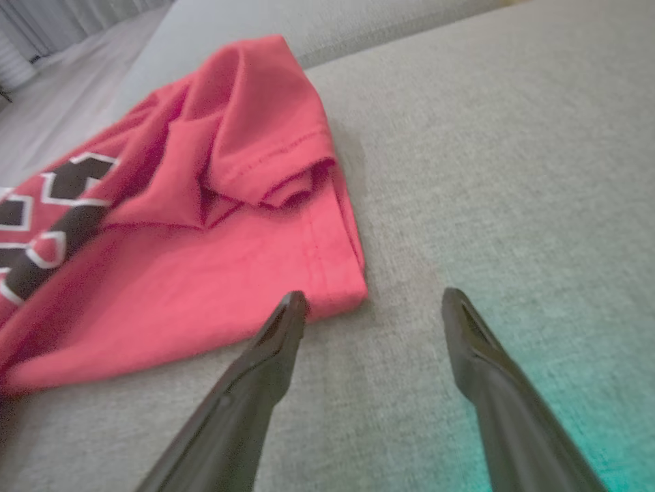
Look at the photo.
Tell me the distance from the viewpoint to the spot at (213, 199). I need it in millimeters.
162 mm.
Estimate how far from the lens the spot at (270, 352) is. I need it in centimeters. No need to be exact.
8 cm.
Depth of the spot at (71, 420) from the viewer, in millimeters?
122 mm.
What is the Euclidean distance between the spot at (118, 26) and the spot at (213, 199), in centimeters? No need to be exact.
359 cm.
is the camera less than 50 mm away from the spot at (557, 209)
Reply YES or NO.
NO.
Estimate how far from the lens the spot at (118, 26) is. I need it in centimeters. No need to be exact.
290 cm.
